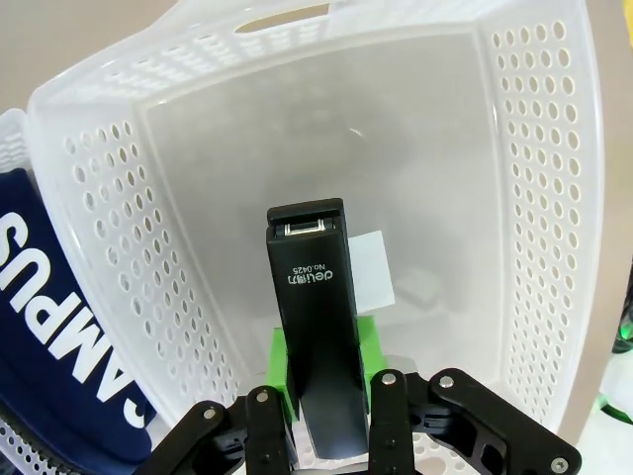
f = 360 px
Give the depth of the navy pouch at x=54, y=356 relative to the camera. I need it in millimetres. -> about 155 millimetres
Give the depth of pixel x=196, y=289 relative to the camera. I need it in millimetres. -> about 195 millimetres
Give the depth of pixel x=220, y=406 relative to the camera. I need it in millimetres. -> about 103 millimetres
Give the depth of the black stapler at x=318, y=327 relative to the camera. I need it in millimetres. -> about 131 millimetres
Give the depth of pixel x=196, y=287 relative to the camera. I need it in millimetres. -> about 195 millimetres
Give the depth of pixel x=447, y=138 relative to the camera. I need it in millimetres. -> about 185 millimetres
